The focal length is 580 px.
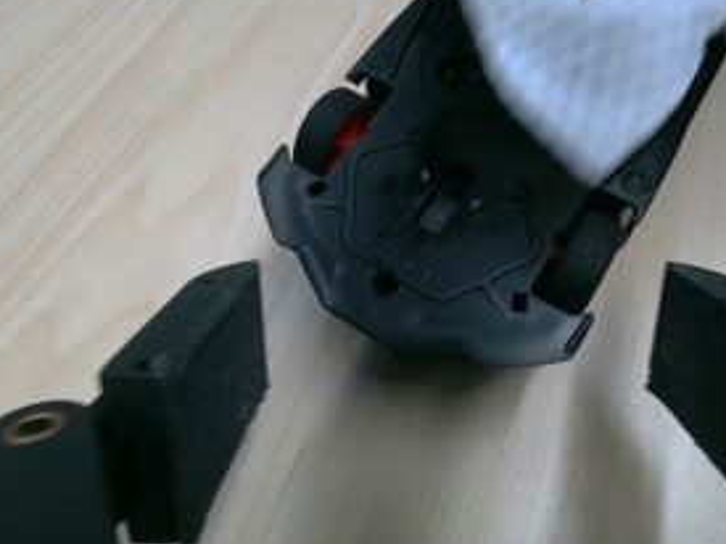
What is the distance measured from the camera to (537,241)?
0.302 ft

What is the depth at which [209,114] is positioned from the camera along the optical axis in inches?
6.58

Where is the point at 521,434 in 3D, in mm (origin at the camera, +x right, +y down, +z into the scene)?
(31, 32, 112)

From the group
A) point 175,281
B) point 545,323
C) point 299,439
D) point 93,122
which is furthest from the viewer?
point 93,122

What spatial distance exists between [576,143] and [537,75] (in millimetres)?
12

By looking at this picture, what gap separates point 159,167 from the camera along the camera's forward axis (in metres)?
0.159

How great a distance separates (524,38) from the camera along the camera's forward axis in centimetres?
7.9

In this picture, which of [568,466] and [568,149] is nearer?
[568,149]

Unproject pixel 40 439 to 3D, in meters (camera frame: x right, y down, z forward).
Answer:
(-0.029, 0.015, 0.055)

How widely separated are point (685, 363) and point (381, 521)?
0.202ft

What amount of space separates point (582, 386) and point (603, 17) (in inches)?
2.77

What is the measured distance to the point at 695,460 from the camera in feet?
0.344

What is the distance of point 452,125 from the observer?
9.6cm

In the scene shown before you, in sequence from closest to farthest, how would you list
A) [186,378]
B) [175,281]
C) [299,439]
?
[186,378]
[299,439]
[175,281]

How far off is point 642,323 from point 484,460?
0.046 meters

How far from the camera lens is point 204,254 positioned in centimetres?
14.3

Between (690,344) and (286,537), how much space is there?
0.078 metres

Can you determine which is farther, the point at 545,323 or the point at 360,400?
the point at 360,400

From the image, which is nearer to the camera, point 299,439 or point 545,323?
point 545,323

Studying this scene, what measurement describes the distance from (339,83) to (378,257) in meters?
0.089

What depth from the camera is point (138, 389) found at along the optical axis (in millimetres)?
63

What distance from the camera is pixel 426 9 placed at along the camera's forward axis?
0.317 ft

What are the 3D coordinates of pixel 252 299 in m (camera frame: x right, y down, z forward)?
(-0.017, 0.004, 0.089)
